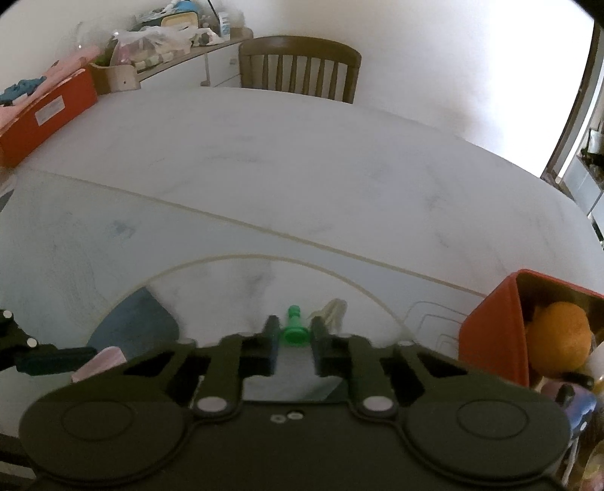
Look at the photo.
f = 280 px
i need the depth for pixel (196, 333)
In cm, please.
Depth: 16.9 centimetres.
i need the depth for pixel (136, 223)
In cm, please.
Depth: 22.9 centimetres.
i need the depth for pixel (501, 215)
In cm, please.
Depth: 25.3 centimetres.
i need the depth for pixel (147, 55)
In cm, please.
Depth: 51.8 centimetres.
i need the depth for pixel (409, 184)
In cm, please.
Depth: 27.0 centimetres.
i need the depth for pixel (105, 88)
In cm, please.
Depth: 50.6 centimetres.
